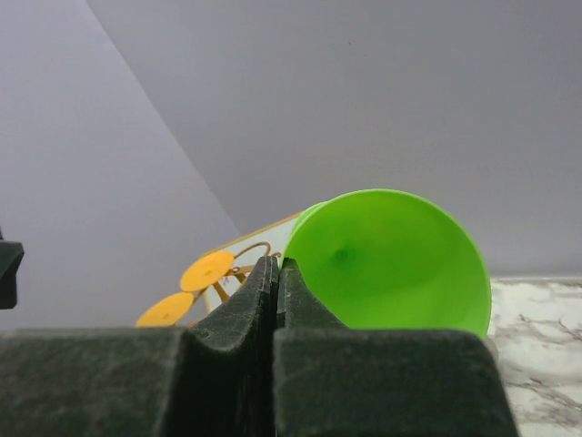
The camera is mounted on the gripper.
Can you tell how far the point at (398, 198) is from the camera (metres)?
Approx. 0.160 m.

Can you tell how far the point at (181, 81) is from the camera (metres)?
Approx. 0.818 m.

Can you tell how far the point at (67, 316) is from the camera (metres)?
Approx. 0.722 m.

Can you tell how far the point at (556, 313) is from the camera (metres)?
Approx. 0.546 m.

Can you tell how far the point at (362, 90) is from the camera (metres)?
Approx. 0.608 m.

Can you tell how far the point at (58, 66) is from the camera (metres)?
Approx. 0.771 m.

